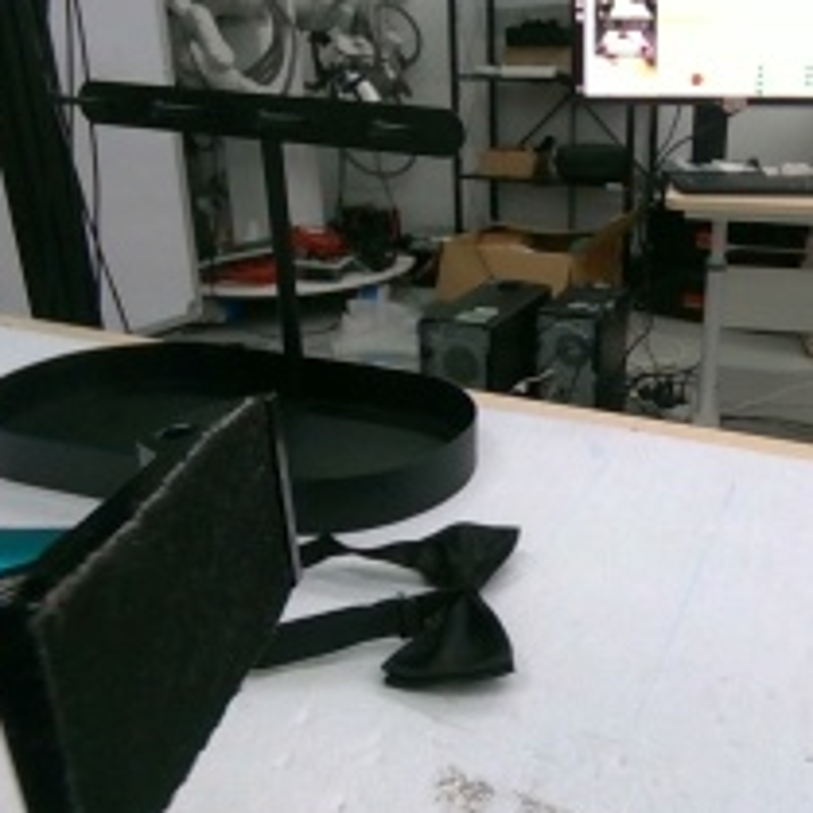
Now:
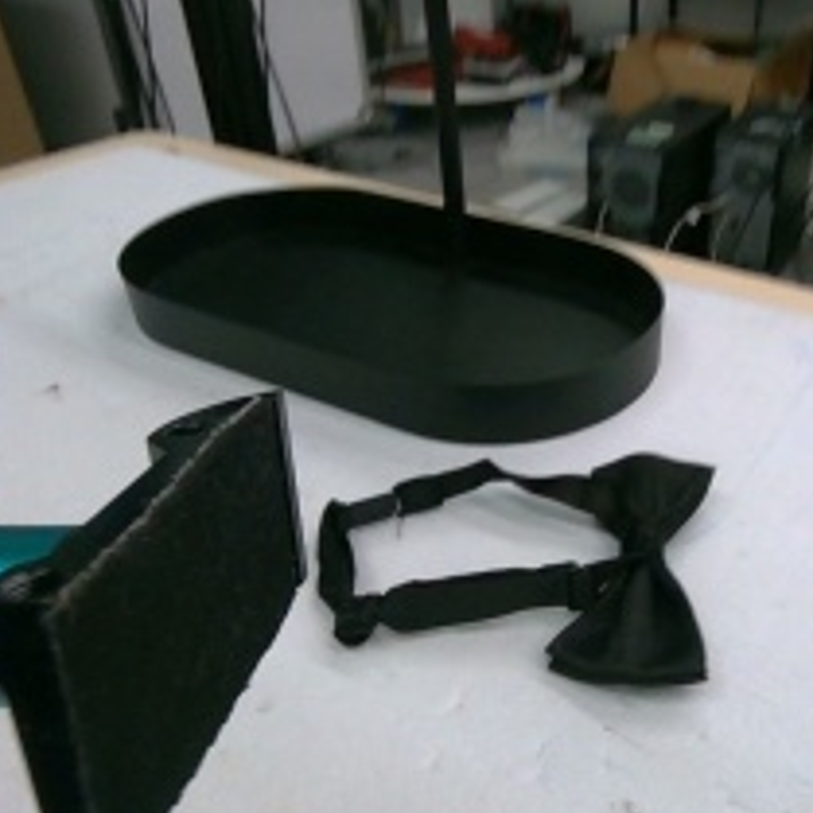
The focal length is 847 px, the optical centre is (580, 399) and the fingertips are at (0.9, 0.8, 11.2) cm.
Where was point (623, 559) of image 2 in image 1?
[445, 591]
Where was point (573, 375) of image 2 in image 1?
[402, 467]
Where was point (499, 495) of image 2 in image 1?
[339, 568]
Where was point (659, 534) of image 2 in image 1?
[475, 575]
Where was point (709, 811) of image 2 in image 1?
[519, 763]
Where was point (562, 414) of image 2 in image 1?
[392, 503]
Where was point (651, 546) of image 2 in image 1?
[468, 582]
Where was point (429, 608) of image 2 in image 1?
[280, 646]
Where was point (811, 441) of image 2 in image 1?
[601, 511]
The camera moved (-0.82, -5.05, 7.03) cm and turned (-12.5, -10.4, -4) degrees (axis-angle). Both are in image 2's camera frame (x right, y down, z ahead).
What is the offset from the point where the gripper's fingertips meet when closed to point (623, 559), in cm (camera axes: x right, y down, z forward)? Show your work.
Match in image 1: (445, 591)
Lens distortion: small
Without the rotation = (445, 591) rotated by (12.5, 10.4, 4) degrees = (595, 397)
Parallax in y = 397 - 559 = -162 px
Pixels from centre = 397 - 399 = -2 px
Depth = (focal length * move down - pixels from centre * move ahead) / parallax = (847 * (-5.05) - (-2) * 7.03) / (-162) = (-4277.35 - (-14.06)) / (-162) = -4263.29 / (-162) = 26.3 cm
Right of the camera = (x - centre x) * depth / focal length = (623 - 580) * 26.3 / 847 = 1.3 cm
Down from the camera = (y - centre y) * depth / focal length = (559 - 399) * 26.3 / 847 = 5.0 cm
From the fingertips = (right, down, depth) - fingertips = (1.3, 5.0, 26.3) - (0.9, 0.8, 11.2) = (0.4, 4.2, 15.1) cm
Is that point where the fingertips would close? no
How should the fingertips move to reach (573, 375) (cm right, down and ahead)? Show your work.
Match in image 1: (402, 467)
Lens distortion: small
Without the rotation = (402, 467) rotated by (12.5, 10.4, 4) degrees = (560, 274)
Parallax in y = 274 - 375 = -101 px
Pixels from centre = 274 - 399 = -125 px
Depth = (focal length * move down - pixels from centre * move ahead) / parallax = (847 * (-5.05) - (-125) * 7.03) / (-101) = (-4277.35 - (-878.75)) / (-101) = -3398.6 / (-101) = 33.6 cm
Right of the camera = (x - centre x) * depth / focal length = (573 - 580) * 33.6 / 847 = -0.3 cm
Down from the camera = (y - centre y) * depth / focal length = (375 - 399) * 33.6 / 847 = -1.0 cm
From the fingertips = (right, down, depth) - fingertips = (-0.3, -1.0, 33.6) - (0.9, 0.8, 11.2) = (-1.2, -1.8, 22.4) cm
Is that point where the fingertips would close? no
